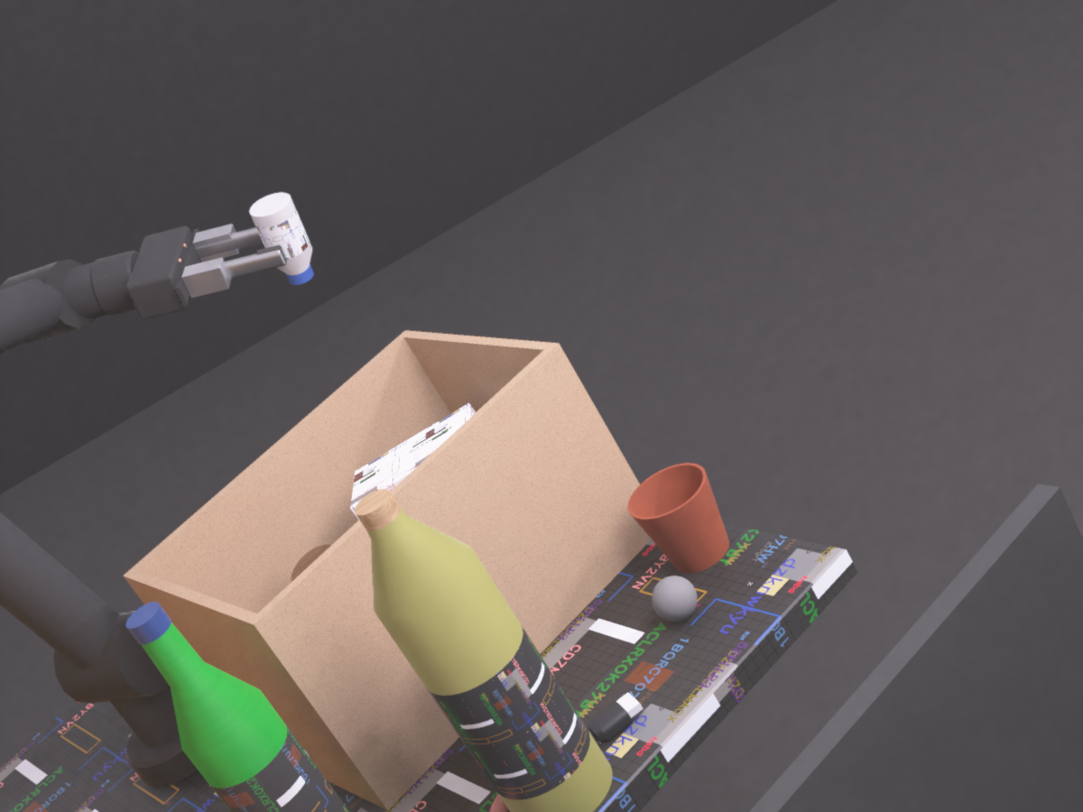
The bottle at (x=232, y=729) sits 140 centimeters from the camera.
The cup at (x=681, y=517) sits 159 centimeters from the camera.
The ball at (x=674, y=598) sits 156 centimeters from the camera.
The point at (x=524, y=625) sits 164 centimeters from the camera.
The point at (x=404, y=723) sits 157 centimeters from the camera.
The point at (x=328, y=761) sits 160 centimeters from the camera.
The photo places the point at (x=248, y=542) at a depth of 174 centimeters.
